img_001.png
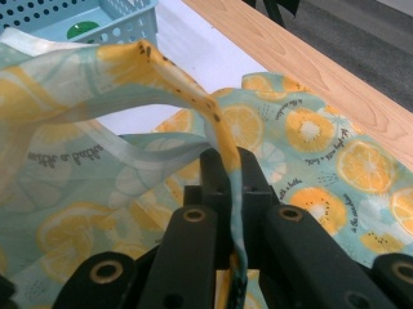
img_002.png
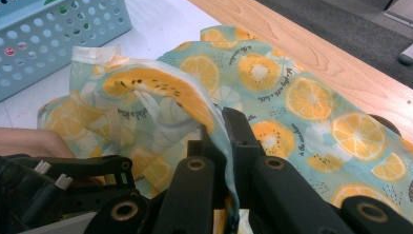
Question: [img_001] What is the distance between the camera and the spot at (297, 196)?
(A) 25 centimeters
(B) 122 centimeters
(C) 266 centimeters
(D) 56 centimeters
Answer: (A) 25 centimeters

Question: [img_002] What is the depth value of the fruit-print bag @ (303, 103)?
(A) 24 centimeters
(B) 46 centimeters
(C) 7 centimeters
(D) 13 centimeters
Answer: (A) 24 centimeters

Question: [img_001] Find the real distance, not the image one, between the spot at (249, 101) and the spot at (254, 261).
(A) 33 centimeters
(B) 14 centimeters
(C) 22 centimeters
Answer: (C) 22 centimeters

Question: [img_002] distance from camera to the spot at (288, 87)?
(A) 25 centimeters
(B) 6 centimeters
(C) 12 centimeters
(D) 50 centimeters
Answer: (A) 25 centimeters

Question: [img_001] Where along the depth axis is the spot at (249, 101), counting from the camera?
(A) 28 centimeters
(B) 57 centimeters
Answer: (A) 28 centimeters

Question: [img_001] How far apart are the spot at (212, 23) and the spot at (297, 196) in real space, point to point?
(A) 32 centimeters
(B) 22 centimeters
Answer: (A) 32 centimeters

